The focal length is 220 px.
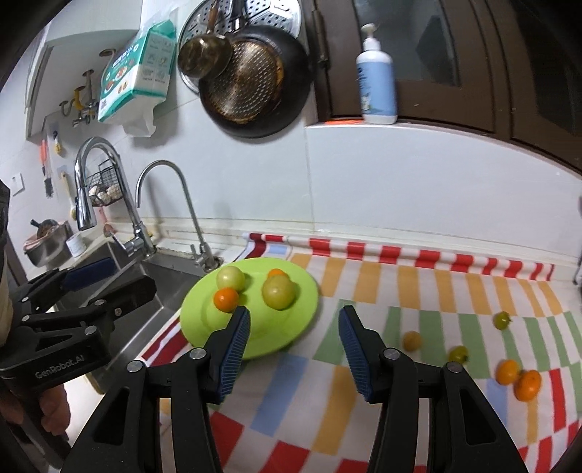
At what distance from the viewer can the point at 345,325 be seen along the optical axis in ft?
0.345

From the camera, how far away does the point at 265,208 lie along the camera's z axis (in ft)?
1.531

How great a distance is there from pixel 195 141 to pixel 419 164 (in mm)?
460

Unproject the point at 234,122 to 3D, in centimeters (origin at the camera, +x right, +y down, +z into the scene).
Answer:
(-10.6, -22.9, 34.3)

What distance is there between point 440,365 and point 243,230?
1.500ft

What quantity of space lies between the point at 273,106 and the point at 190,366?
361mm

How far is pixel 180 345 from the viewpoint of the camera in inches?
11.17

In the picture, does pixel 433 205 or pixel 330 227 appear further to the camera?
pixel 330 227

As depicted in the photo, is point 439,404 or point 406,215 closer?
point 439,404

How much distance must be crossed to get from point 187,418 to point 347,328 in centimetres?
8.0

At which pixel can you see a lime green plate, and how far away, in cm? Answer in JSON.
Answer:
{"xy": [203, 327], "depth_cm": 30.2}

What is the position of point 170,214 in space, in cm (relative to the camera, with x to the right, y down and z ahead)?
(-37.5, -11.0, 59.7)

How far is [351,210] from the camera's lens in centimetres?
40.1

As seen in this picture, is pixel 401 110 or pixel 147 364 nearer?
pixel 147 364

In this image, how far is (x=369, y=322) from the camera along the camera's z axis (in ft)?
0.963

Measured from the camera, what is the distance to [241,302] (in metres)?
0.353

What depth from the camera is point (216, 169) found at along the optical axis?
0.456m

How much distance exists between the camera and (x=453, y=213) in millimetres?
322
